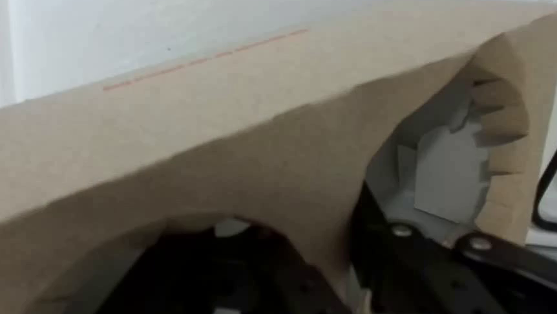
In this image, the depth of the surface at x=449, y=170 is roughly 18.4 centimeters.
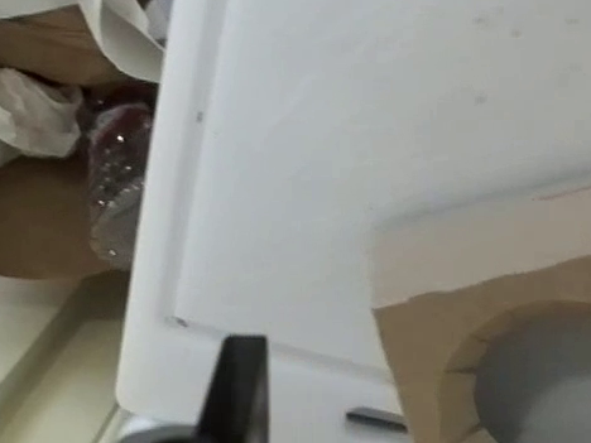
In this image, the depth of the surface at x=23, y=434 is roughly 57.4 centimeters.
